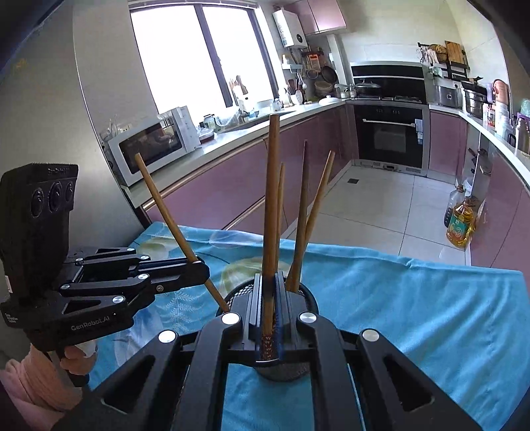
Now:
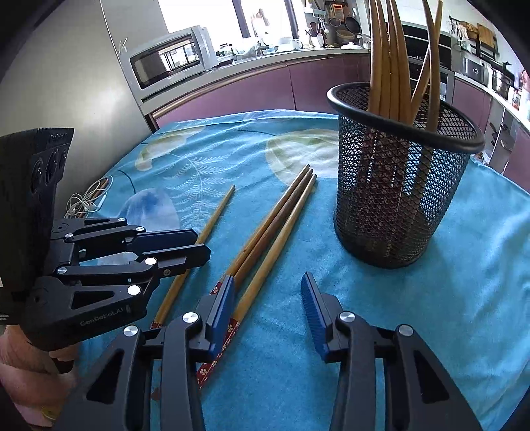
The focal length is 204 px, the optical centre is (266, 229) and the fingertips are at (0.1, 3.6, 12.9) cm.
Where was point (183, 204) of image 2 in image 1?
[167, 323]
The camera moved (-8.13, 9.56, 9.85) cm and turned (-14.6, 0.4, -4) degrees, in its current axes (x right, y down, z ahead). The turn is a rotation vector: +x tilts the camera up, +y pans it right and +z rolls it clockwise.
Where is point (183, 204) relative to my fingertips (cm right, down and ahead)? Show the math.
Match in image 1: (167, 323)
Lens distortion: too large to triangulate
Depth ≈ 20.9 cm
Right of the camera ≈ -9.1 cm
Down from the camera ≈ -2.8 cm
From the fingertips = (right, down, depth) - fingertips = (-9.1, -2.8, 20.9) - (0.1, 3.6, 12.9) = (-9.2, -6.4, 8.0) cm
Between the fingers? no
